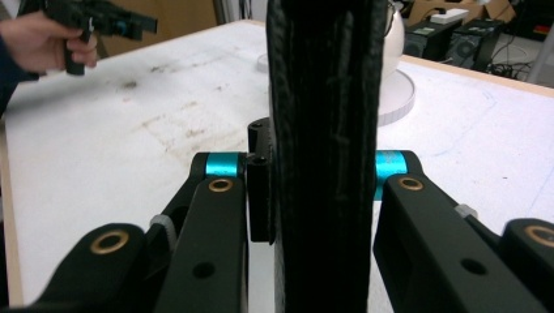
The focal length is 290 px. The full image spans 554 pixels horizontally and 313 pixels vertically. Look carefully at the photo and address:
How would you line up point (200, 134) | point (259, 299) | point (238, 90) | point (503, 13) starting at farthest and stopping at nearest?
point (503, 13)
point (238, 90)
point (200, 134)
point (259, 299)

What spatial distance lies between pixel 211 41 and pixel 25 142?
39.6 centimetres

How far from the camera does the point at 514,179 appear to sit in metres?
0.229

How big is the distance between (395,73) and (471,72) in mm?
112

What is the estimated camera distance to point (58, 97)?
44.5 centimetres

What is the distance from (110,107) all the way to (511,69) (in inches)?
83.28

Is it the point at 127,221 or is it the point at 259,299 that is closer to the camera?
the point at 259,299

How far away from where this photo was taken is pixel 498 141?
26.8 centimetres

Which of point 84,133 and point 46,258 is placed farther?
point 84,133

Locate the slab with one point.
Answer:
(323,98)

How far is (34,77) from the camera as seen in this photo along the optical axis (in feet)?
1.332

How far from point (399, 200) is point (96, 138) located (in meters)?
0.363

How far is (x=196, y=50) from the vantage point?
576mm

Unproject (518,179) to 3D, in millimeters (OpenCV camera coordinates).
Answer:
(196, 19, 228)

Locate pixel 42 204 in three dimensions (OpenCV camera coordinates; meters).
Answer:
(-0.213, 0.044, 0.256)

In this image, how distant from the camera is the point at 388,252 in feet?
0.246

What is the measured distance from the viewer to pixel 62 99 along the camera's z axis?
0.437 meters

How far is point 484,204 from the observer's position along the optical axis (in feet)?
0.695
